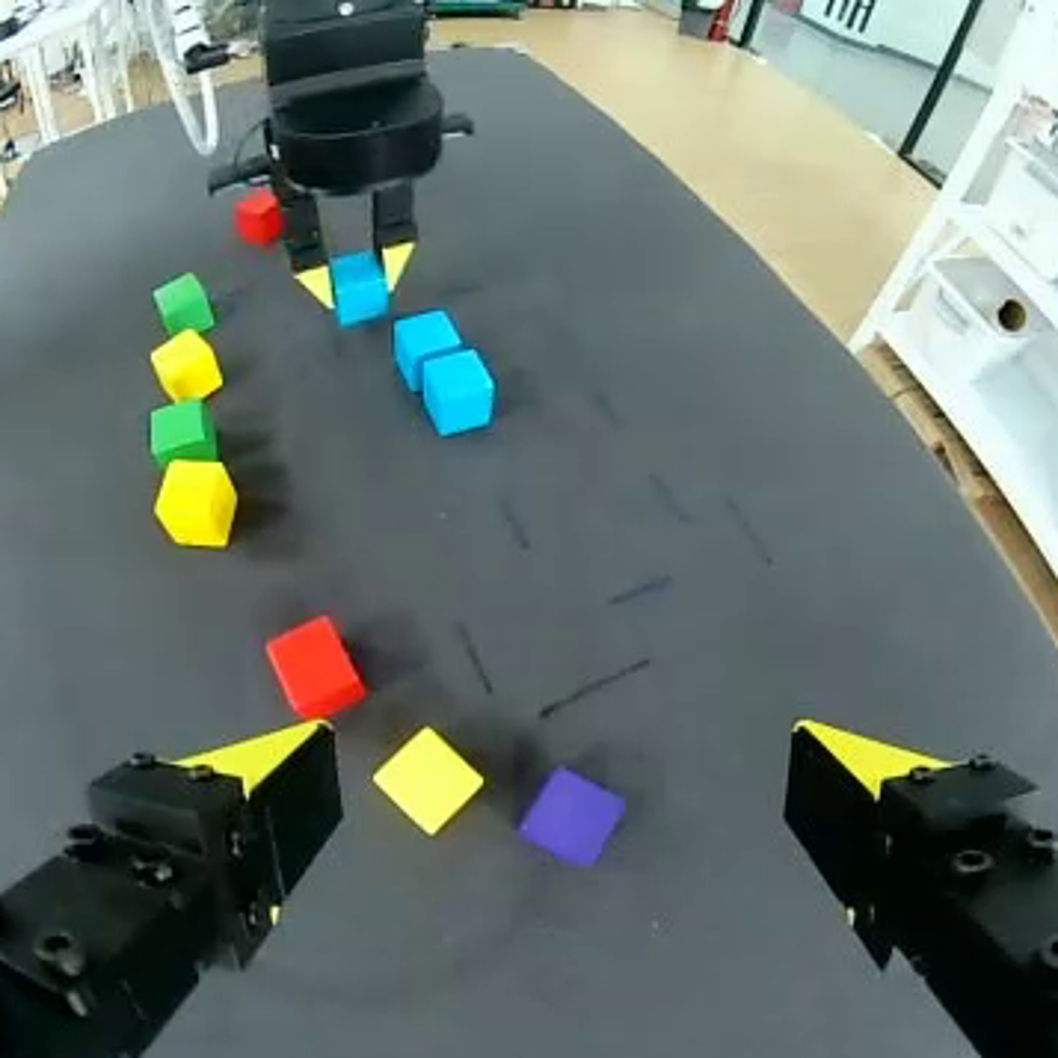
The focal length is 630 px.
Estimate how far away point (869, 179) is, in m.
2.335
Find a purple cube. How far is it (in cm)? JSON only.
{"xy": [576, 813], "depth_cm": 21.5}
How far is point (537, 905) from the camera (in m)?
0.219
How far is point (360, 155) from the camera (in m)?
0.189
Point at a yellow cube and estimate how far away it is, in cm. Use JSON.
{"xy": [425, 777], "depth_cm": 21.2}
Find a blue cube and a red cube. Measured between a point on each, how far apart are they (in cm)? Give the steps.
Blue cube: at (457, 383), depth ≈ 31.3 cm
Red cube: at (312, 665), depth ≈ 22.6 cm
Gap across the image ≈ 13.3 cm
Depth gap = 31.3 - 22.6 = 8.7 cm
Distance = √(gap across the image² + depth gap²) = √(13.3² + 8.7²) = 15.9 cm
